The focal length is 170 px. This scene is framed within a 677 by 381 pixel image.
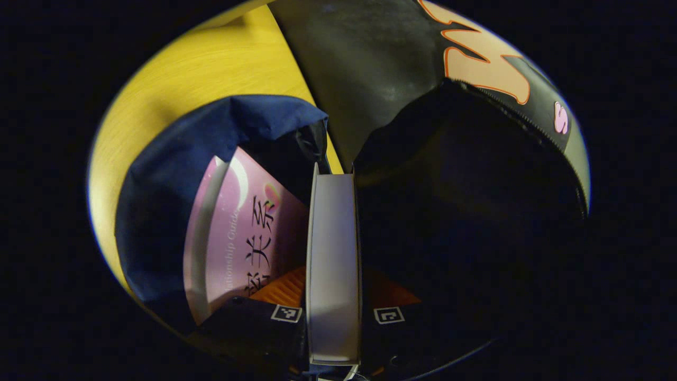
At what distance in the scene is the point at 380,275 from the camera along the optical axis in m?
0.10

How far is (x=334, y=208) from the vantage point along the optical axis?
11.9 cm

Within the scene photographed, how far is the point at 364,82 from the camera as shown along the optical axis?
1.026ft

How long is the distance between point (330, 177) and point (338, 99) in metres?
0.33

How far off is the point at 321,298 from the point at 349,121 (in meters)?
0.40

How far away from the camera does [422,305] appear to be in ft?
0.20

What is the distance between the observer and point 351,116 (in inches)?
14.48

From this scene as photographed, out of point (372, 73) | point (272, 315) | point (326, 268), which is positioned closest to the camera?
point (272, 315)

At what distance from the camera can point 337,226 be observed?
11.1 cm

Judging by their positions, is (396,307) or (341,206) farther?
(341,206)

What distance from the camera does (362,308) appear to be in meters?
0.07

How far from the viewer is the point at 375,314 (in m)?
0.06

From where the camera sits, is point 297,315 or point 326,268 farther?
point 326,268

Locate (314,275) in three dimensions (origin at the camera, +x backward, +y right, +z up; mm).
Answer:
(-91, -15, -57)

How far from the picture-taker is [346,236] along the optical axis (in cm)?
10.7

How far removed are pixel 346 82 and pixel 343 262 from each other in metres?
0.42

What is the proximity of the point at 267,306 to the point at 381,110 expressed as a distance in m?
0.41

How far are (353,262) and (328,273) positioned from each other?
0.68 inches

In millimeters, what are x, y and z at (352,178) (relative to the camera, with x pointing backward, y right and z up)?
(-132, 11, 13)

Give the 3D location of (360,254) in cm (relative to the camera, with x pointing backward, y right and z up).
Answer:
(-9.9, 1.3, -4.4)

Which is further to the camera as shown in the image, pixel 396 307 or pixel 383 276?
pixel 383 276

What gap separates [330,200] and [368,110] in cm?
31.8

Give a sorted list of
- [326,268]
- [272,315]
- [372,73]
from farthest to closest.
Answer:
[372,73], [326,268], [272,315]
